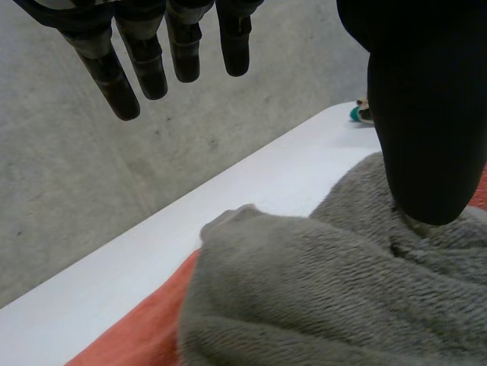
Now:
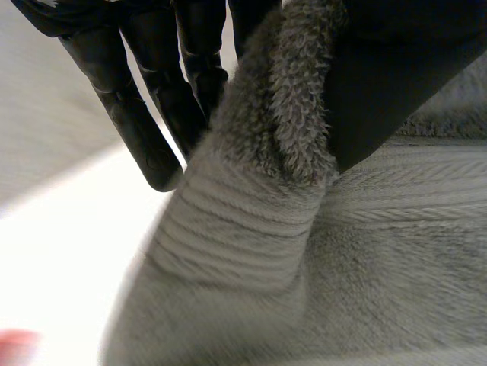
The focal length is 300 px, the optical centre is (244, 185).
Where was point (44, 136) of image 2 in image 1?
[112, 198]
